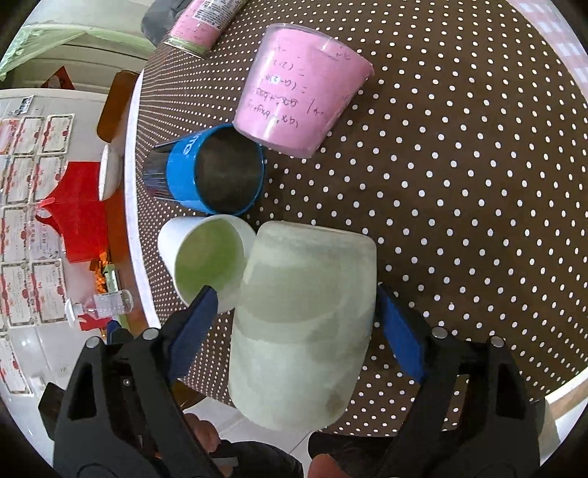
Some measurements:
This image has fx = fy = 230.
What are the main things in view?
cups, a dotted cloth and black gripper jaws

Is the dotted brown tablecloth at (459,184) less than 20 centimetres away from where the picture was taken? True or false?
true

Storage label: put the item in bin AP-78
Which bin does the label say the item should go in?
AP-78

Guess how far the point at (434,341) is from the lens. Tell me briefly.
Close to 6.4 centimetres.

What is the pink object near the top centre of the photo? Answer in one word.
cup

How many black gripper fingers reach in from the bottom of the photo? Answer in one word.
two

